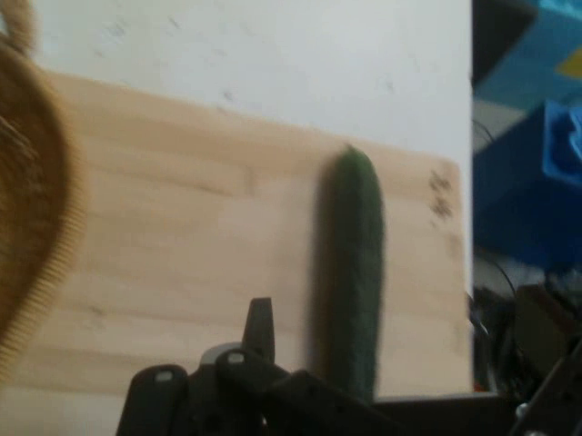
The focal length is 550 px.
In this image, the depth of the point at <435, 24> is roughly 54.6 centimeters.
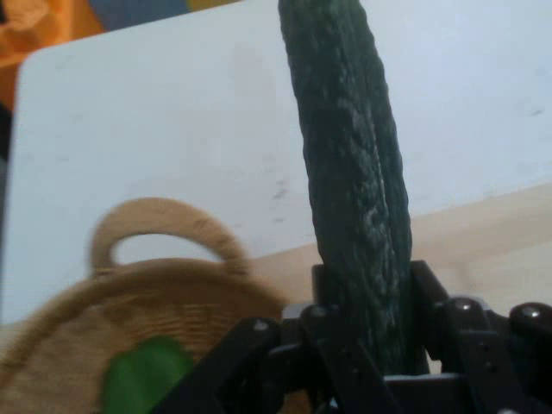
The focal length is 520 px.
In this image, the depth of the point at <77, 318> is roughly 36.4 centimeters.
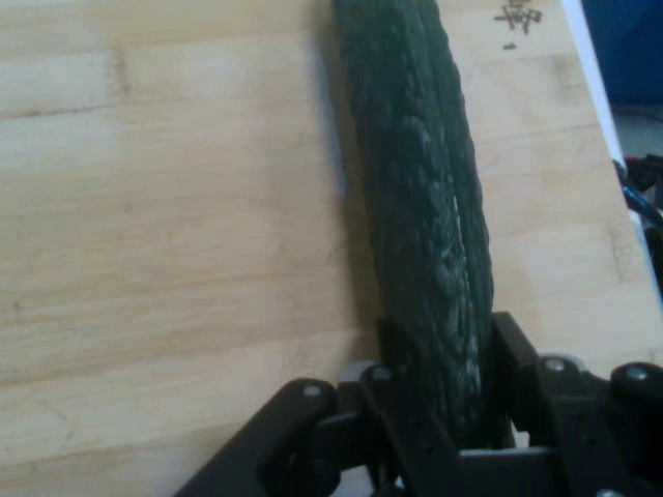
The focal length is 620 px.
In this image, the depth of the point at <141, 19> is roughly 24.0 centimeters.
